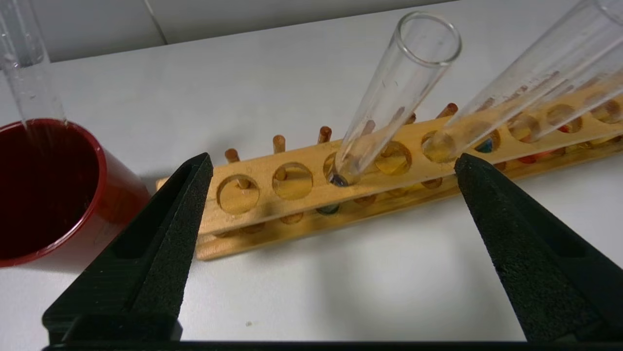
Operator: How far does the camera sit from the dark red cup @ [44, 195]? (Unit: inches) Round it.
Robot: 8
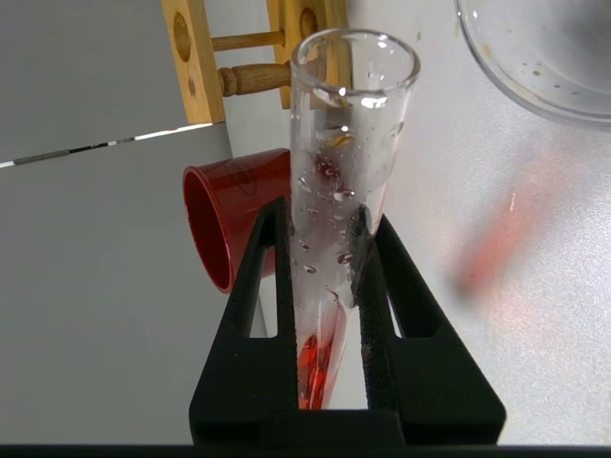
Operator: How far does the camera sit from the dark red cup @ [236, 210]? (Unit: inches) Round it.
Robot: 9
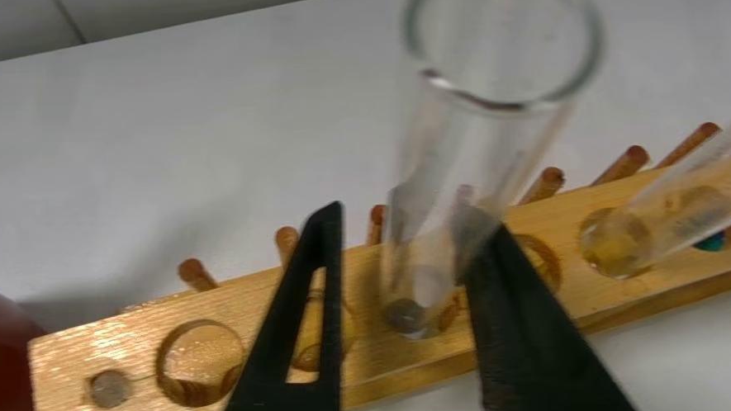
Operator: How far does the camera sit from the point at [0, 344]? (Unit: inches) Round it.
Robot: 6
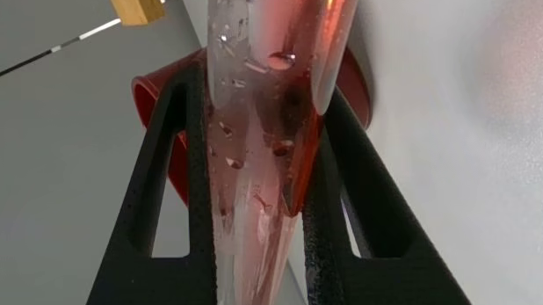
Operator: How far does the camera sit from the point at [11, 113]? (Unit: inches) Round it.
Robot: 16
